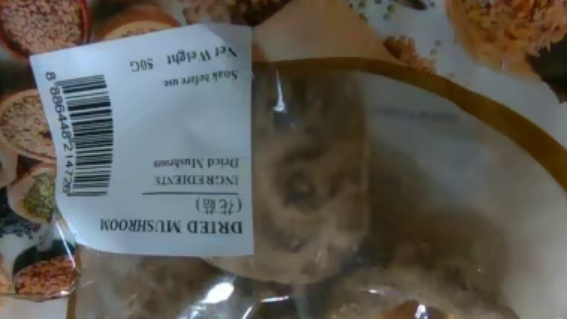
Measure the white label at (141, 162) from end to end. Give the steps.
Real span ≈ 4.0 cm
Edge pixels: (141, 37), (142, 254)
Span in the image = √((142 - 141)² + (254 - 37)²) = 217 px
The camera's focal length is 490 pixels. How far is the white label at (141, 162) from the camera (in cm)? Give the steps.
Distance from the camera = focal length × real span / span in the image = 490 × 4.0 / 217 = 9.0 cm
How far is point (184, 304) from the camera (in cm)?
9.6
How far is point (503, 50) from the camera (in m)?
0.09
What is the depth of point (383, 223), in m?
0.09
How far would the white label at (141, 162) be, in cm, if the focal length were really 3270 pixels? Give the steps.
Distance from the camera = focal length × real span / span in the image = 3270 × 4.0 / 217 = 60.3 cm
